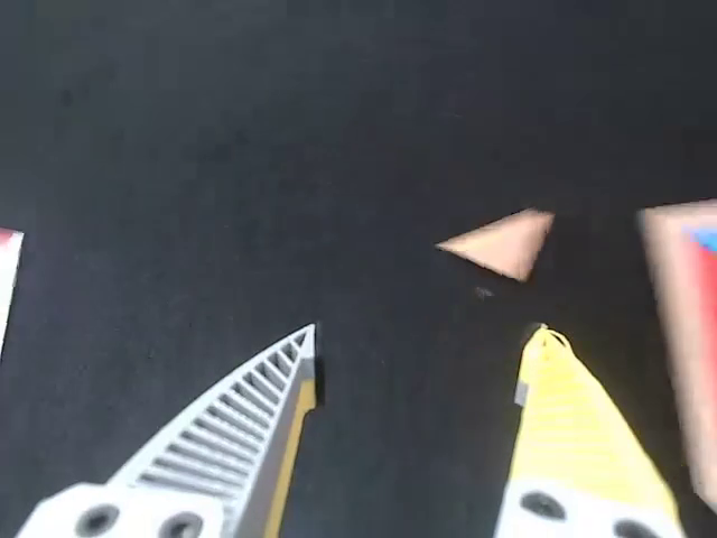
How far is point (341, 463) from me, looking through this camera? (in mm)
Roughly 237 millimetres.
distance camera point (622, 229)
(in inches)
Roughly 9.1 inches.
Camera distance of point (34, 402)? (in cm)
Roughly 26.4 centimetres.
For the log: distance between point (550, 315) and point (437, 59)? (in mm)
Roughly 135 millimetres.
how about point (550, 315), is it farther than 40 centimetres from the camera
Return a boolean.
False
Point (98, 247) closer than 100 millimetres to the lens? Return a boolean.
False
